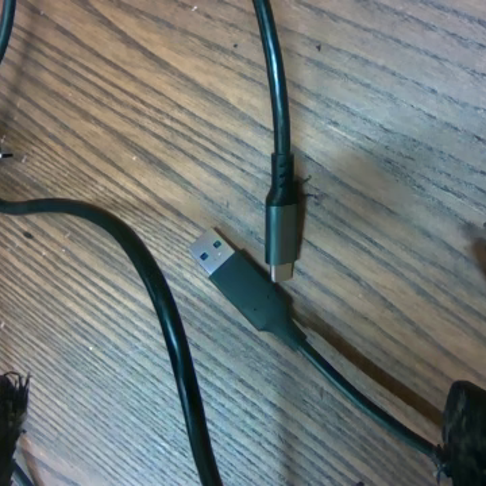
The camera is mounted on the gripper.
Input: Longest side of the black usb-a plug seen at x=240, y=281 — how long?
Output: 0.050 m.
